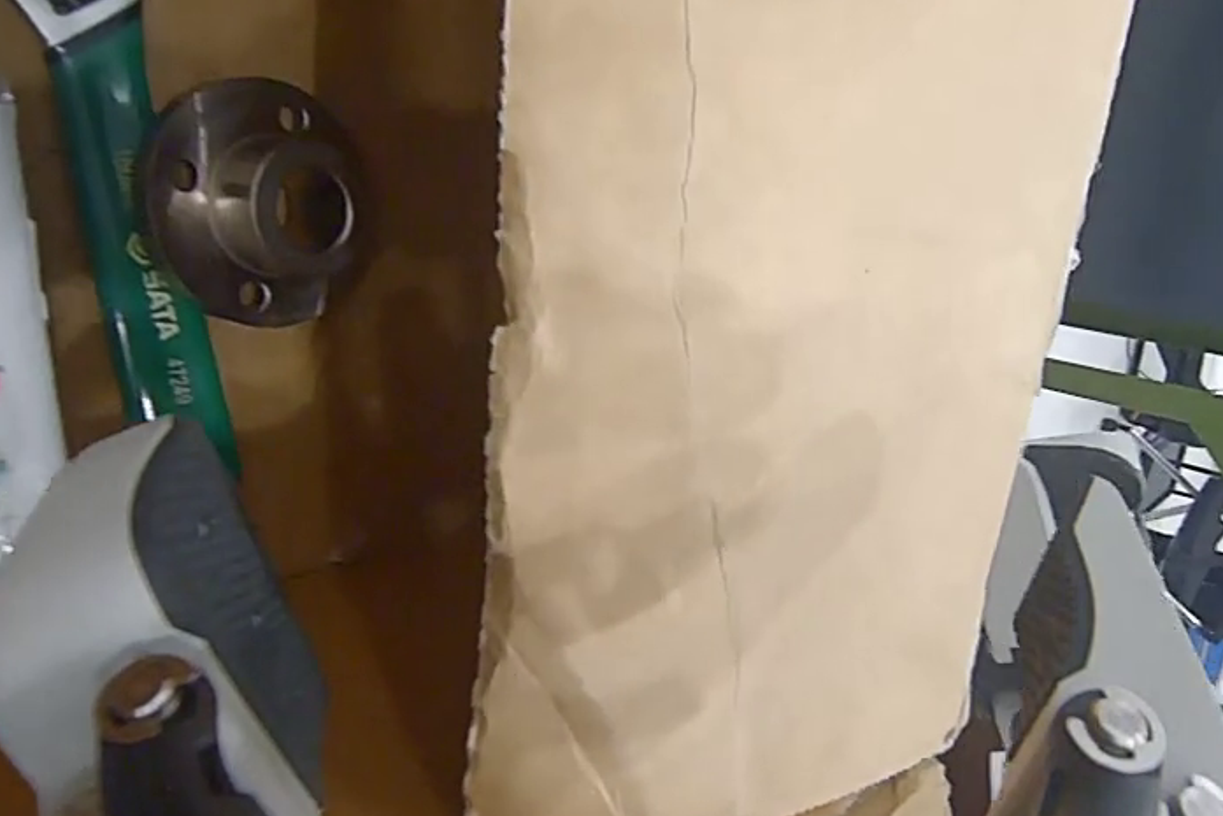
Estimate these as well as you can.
Query: From this photo, how wide is the dark metal flange?
Result: 4.6 cm.
Query: Depth of the dark metal flange from the viewer?
Result: 18.2 cm.
Query: how far away is the green-handled wrench from the camera in this shot
Result: 16.5 cm.
